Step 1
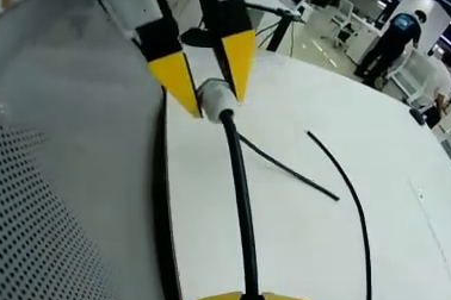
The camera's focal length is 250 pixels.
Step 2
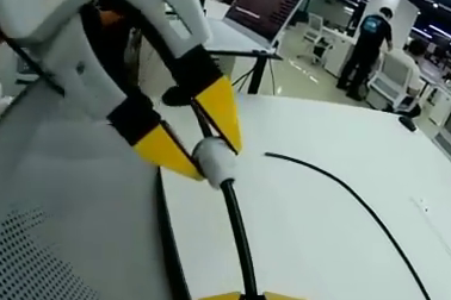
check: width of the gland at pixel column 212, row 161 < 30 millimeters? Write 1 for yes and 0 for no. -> 1
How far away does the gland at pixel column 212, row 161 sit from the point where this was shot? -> 136 millimeters.
